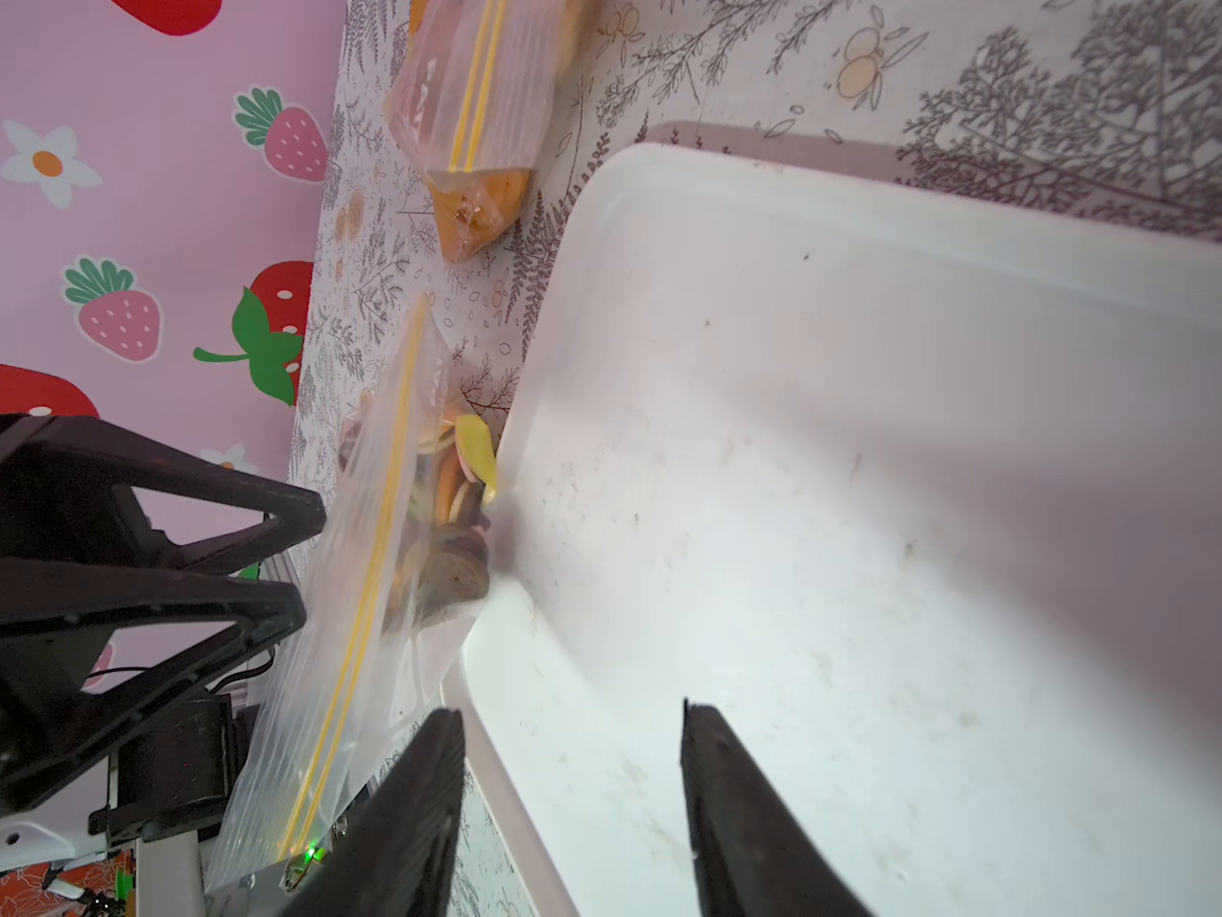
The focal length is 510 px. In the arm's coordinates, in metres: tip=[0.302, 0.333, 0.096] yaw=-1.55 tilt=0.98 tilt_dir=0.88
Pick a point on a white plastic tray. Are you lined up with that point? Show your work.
White plastic tray: at (906, 456)
Spot straight below the gripper: (780, 661)
Gap right in the image ≈ 0.035 m
Gap up in the image ≈ 0.052 m
Image right, in the arm's axes = (cos(yaw), sin(yaw)) = (cos(-1.55), sin(-1.55)) = (0.021, -1.000)
Image up, in the arm's axes = (-sin(yaw), cos(yaw)) = (1.000, 0.021)
Move = gap right × image right + gap up × image up = 0.035 × (0.021, -1.000) + 0.052 × (1.000, 0.021) = (0.053, -0.034) m
New position = tip + move = (0.302, 0.333) + (0.053, -0.034) = (0.355, 0.299) m
Length of the move = √(0.053² + (-0.034)²) = 0.063 m
Lined up (within 0.02 m)? 0.063 ≥ 0.02, so no
